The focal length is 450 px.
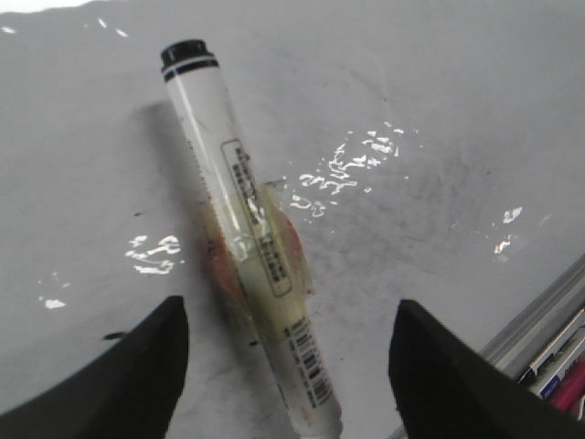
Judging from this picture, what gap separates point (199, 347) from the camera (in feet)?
0.430

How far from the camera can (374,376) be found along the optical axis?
0.164 metres

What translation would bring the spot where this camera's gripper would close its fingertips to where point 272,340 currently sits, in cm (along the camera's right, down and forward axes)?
(-0.5, 0.5, 0.6)

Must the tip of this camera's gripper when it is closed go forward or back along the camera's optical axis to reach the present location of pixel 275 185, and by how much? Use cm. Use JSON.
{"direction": "forward", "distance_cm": 3.6}

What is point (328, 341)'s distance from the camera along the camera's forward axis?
155 mm

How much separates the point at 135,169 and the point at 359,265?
8.6 cm

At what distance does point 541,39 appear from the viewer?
264 millimetres

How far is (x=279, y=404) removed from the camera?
142mm

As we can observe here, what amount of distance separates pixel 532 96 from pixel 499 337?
0.134 metres

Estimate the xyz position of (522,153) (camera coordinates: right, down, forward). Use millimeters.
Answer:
(122, -26, 242)

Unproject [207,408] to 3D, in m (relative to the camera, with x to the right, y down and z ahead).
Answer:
(-0.024, 0.059, 0.129)

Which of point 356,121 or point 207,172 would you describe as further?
point 356,121

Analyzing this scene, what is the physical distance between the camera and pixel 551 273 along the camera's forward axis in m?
0.245

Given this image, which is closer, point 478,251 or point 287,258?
point 287,258

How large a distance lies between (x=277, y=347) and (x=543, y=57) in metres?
0.240

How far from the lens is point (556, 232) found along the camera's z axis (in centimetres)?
25.3

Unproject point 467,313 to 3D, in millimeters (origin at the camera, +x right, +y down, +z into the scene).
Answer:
(78, 50, 202)

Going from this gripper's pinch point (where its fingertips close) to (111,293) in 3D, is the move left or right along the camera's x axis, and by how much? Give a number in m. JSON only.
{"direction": "left", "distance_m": 0.047}

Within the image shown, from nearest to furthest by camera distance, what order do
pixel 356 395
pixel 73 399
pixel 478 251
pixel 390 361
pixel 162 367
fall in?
pixel 73 399
pixel 162 367
pixel 390 361
pixel 356 395
pixel 478 251

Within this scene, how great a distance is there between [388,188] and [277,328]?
0.279 ft

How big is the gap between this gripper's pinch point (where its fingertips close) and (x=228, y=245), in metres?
0.028

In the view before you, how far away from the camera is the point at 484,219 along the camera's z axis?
0.218 m

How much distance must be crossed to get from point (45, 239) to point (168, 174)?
0.036 metres

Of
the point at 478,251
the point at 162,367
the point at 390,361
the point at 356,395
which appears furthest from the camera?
the point at 478,251

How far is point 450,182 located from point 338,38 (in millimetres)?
82

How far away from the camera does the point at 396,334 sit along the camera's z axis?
0.360ft

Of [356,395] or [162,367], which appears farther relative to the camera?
[356,395]
